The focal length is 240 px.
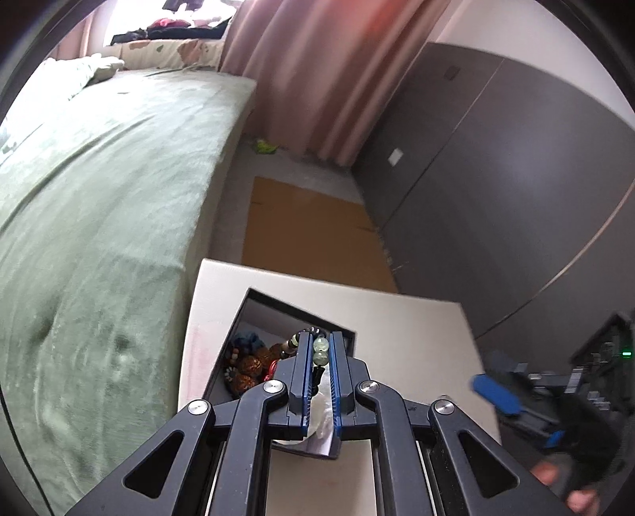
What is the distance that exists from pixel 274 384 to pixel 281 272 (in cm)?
80.0

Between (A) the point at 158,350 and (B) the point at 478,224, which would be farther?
(B) the point at 478,224

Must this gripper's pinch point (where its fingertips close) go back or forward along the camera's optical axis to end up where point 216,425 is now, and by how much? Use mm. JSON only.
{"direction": "back", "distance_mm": 67}

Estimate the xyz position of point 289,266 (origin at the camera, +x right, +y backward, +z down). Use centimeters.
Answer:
(-10.9, -90.1, -3.4)

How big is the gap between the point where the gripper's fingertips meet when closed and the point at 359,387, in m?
0.052

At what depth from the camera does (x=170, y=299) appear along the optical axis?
21.9 cm

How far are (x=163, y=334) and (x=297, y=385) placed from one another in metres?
0.180

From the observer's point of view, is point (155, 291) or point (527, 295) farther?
point (527, 295)

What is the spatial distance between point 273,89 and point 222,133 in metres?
0.926

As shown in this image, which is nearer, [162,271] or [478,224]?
[162,271]

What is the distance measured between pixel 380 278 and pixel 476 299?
45.9 cm

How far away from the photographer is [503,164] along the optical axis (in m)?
0.599

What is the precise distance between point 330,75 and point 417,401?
1457 millimetres

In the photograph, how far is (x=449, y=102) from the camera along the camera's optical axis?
2.651ft

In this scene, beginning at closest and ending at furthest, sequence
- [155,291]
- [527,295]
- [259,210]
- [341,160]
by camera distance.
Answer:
1. [155,291]
2. [527,295]
3. [259,210]
4. [341,160]

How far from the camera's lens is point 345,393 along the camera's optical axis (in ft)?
0.258

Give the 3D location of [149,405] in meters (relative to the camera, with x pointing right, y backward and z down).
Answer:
(-0.143, -0.147, 0.109)

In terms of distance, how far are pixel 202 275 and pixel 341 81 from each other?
1386 mm

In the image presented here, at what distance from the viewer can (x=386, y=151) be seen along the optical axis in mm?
1269

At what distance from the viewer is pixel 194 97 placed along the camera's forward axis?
58.7cm

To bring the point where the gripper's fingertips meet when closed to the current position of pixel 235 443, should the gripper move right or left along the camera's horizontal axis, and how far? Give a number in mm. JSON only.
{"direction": "left", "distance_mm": 22}

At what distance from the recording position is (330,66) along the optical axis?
962 millimetres

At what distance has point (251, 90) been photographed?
2.742ft

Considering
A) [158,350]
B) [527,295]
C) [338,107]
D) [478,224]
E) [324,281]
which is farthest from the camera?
[338,107]

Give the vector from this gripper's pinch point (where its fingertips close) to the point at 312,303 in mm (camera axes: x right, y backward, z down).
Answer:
(-8, -158, -3)

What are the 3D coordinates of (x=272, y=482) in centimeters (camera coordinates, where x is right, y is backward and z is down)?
(-4.0, -14.9, 17.5)

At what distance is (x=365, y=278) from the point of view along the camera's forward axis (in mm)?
1032
